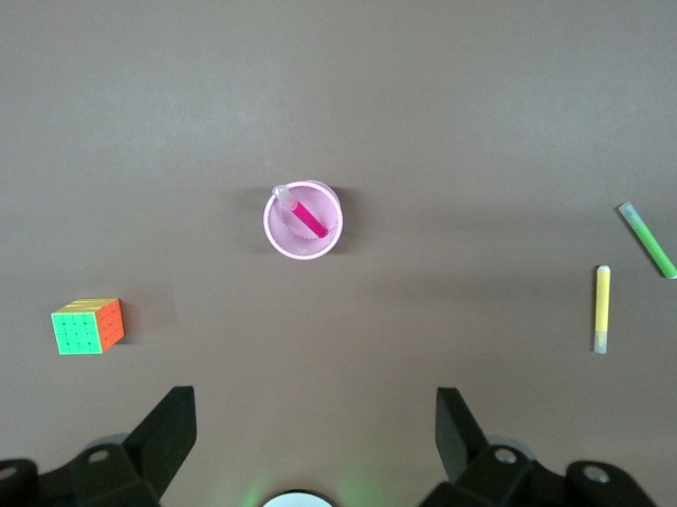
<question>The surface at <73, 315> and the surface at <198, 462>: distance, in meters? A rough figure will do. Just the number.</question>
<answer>0.30</answer>
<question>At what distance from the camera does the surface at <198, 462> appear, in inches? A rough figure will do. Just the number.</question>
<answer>26</answer>
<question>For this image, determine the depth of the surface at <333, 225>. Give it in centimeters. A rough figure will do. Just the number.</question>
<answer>56</answer>
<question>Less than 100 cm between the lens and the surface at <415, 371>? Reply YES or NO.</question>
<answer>YES.</answer>
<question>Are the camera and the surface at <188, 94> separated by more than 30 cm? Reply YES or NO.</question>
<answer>YES.</answer>
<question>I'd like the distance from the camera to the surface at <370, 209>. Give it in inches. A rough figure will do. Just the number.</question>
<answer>22</answer>
